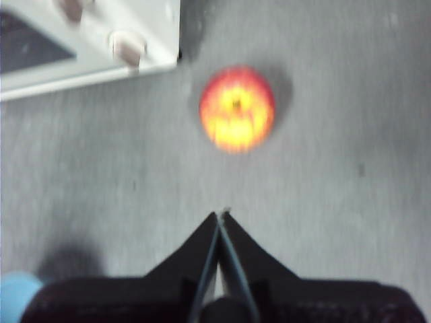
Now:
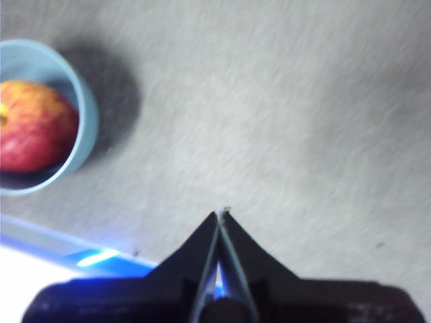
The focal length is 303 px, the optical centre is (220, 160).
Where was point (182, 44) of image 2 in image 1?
[130, 232]
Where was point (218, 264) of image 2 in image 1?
on the gripper
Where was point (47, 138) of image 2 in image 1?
out of view
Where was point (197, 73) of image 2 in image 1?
[144, 252]
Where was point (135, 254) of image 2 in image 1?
out of view
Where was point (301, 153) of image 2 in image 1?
hidden
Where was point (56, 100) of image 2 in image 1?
hidden
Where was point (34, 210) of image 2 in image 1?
out of view
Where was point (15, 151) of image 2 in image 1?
out of view
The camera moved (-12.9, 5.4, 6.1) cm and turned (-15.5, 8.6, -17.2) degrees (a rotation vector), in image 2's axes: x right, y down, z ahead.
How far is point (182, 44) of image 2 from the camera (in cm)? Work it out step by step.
In image 1: (130, 232)
Lens distortion: small
Without the rotation = (130, 232) rotated by (15.5, -8.6, 17.2) degrees = (74, 114)
Disparity in x = 74 - 182 = -108 px
Pixels from centre = 74 - 220 = -146 px
Depth = (focal length × move right - pixels from centre × move ahead) / disparity = (303 × (-12.9) - (-146) × 6.1) / (-108) = (-3908.7 - (-890.6)) / (-108) = -3018.1 / (-108) = 27.9 cm
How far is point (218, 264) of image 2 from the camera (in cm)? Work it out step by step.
In image 1: it moves with the camera, so can't triangulate
Depth by eye ≈ 11.8 cm
